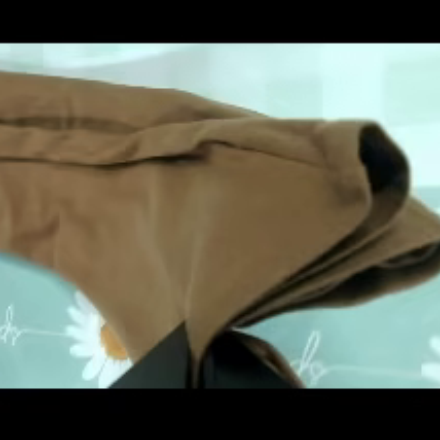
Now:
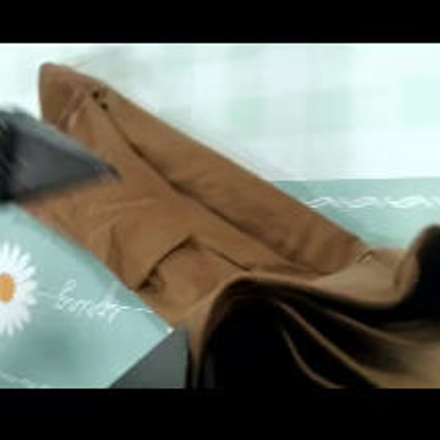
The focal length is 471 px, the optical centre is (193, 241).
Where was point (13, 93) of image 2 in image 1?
out of view
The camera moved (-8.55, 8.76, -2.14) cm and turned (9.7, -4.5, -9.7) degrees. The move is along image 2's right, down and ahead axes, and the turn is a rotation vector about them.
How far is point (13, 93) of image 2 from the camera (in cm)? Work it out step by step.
In image 1: out of view, so can't triangulate
Depth ≈ 61.6 cm
